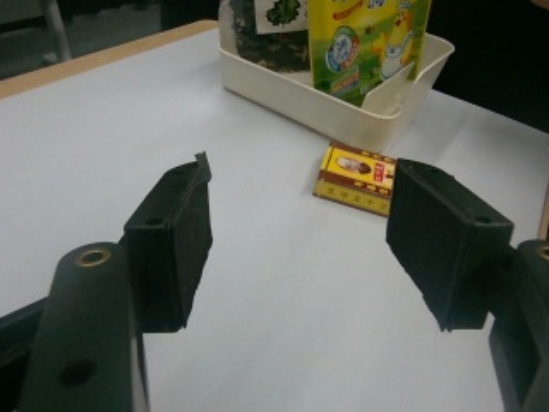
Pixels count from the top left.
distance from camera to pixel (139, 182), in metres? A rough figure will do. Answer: 0.32 m.
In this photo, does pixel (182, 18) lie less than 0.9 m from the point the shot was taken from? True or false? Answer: False.
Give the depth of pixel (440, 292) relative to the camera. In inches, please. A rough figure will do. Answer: 3 in.
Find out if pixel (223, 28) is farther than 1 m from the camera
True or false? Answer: False.
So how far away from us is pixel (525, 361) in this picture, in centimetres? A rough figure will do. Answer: 7 cm.
